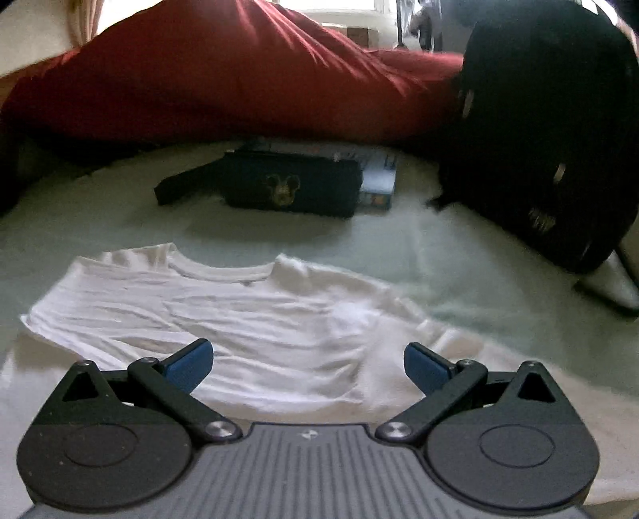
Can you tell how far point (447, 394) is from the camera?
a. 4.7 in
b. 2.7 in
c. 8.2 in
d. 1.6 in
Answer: b
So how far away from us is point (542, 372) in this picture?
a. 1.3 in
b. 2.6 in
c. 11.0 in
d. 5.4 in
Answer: b
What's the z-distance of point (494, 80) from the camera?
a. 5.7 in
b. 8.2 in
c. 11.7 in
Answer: c
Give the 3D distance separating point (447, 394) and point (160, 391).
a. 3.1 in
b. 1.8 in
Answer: a
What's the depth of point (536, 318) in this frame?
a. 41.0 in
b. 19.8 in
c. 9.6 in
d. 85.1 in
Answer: c
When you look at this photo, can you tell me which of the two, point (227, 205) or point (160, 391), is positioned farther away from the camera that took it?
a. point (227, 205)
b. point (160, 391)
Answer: a
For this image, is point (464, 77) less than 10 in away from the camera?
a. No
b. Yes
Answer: a
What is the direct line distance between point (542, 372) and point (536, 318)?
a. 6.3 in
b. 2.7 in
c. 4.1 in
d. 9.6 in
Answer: d
